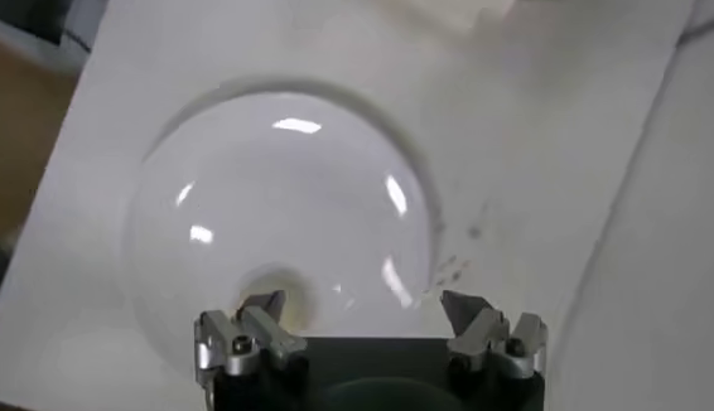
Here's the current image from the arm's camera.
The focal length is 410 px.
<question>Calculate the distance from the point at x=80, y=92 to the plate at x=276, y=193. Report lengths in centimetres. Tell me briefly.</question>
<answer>Roughly 21.8 cm.</answer>
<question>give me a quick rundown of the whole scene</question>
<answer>A glossy white plate sits on a white surface, with bright light reflections on it. Two metal gripper fingers on a black body reach in from the bottom edge, with the left one over the plate. There's a brown area at the left edge and a dark object in the top left corner.</answer>
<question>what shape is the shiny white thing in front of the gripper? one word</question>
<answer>Round</answer>
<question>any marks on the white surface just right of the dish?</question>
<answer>Small dark grey smudges</answer>
